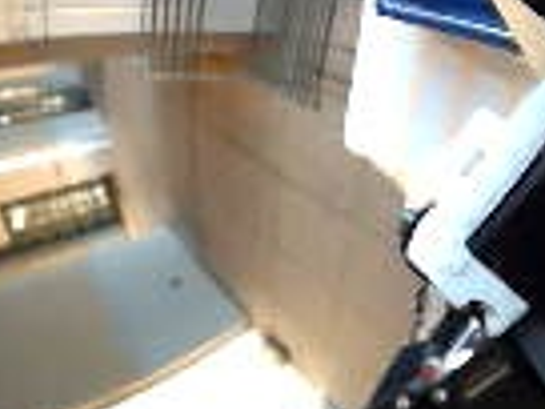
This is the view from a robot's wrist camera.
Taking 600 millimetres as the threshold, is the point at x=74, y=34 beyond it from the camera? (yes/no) Yes.
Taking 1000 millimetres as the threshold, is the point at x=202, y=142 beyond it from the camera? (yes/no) Yes.
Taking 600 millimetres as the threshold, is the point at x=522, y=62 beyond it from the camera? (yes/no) No.
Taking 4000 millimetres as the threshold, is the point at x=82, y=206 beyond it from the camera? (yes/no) Yes.
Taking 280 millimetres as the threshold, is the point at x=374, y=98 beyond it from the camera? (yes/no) Yes.
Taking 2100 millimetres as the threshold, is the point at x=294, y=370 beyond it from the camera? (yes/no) Yes.
